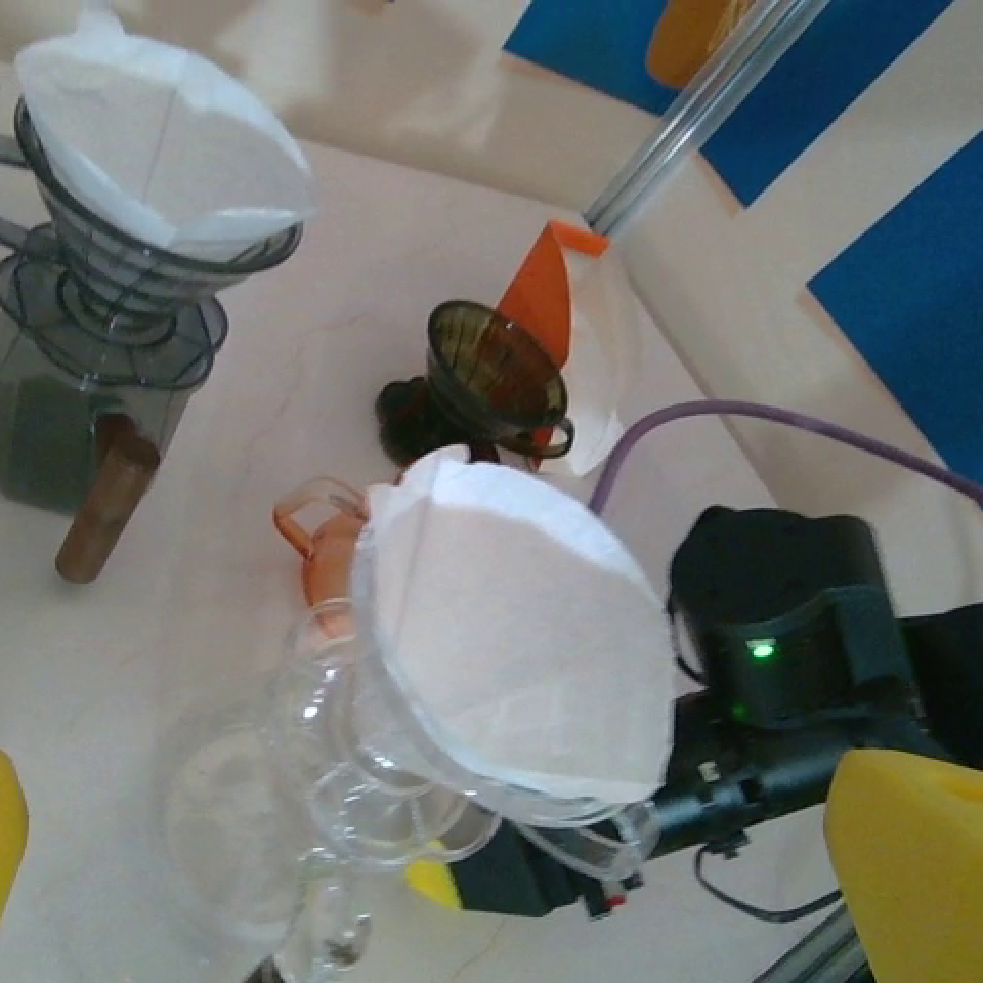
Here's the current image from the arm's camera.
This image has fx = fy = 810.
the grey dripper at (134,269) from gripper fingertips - 9 inches
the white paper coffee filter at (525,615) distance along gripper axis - 5 inches
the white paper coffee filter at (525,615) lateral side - Right
